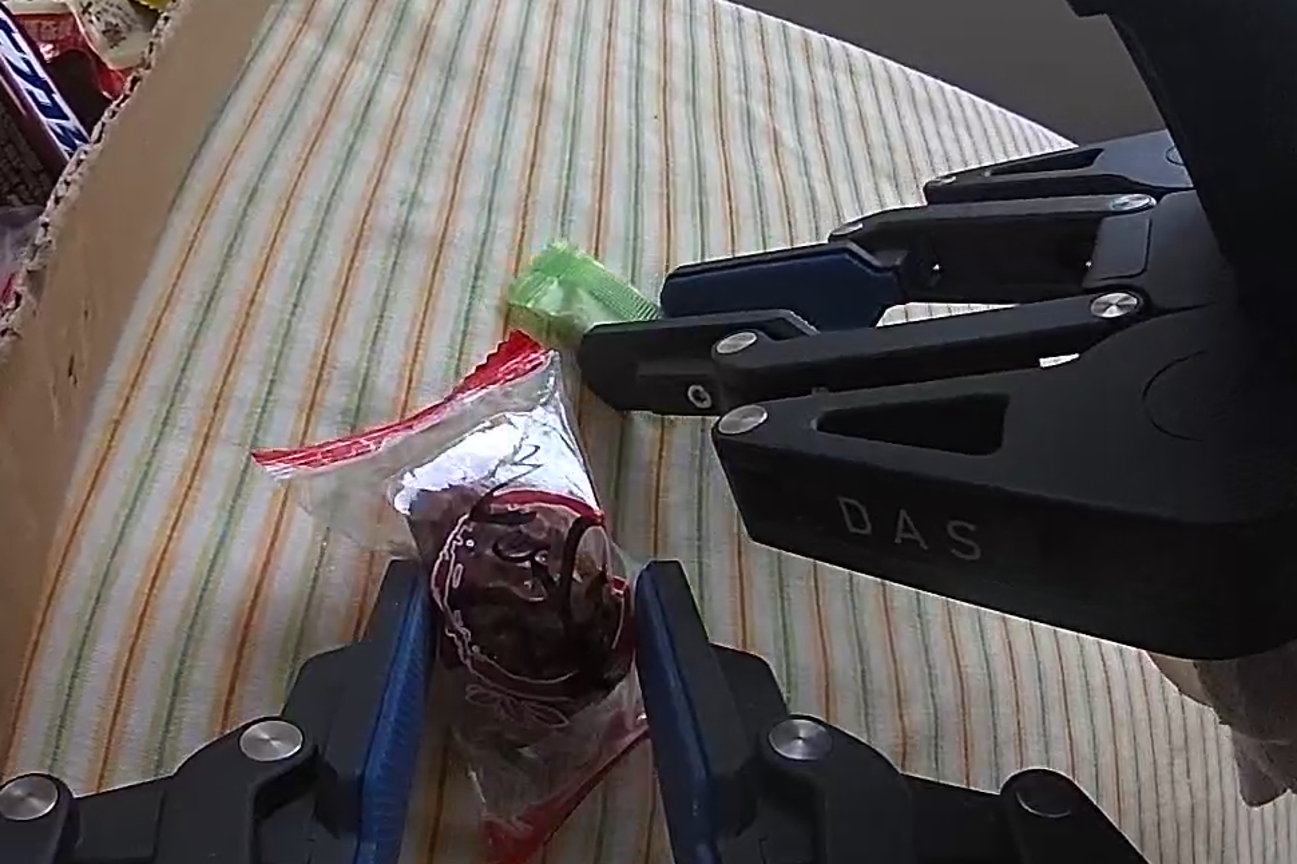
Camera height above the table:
14 centimetres
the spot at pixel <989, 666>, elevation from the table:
0 centimetres
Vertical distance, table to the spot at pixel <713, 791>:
6 centimetres
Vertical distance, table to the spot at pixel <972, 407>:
8 centimetres
